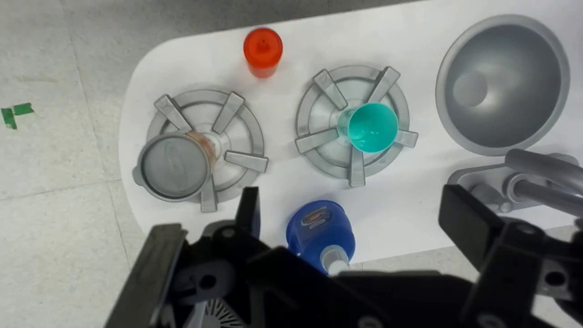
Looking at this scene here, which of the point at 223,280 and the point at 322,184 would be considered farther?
the point at 322,184

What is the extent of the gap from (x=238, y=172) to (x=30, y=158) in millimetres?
759

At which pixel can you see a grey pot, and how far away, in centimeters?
(173, 166), 31.1 centimeters

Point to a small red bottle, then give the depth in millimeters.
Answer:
(263, 49), 319 millimeters

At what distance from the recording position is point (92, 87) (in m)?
0.83

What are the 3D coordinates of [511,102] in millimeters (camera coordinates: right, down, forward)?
(268, -77, 410)

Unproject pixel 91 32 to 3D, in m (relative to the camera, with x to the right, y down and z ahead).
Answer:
(-0.488, -0.323, 0.814)

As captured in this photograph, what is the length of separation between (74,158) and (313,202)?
746mm

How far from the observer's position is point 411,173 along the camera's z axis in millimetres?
407

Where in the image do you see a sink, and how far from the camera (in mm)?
(503, 87), 411 mm

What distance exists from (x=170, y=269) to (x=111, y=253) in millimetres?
941

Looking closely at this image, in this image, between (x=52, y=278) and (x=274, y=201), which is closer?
(x=274, y=201)

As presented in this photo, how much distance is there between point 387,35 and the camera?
0.38m

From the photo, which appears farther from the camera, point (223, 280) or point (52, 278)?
point (52, 278)

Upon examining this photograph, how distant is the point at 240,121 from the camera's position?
37.8 cm

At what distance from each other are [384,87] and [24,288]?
3.501 feet

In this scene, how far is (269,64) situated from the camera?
32.7 cm

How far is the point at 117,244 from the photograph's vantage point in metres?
0.89

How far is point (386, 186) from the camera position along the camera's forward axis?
1.336ft

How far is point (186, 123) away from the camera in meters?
0.36

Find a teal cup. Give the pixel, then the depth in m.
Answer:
[373, 127], 0.320 m
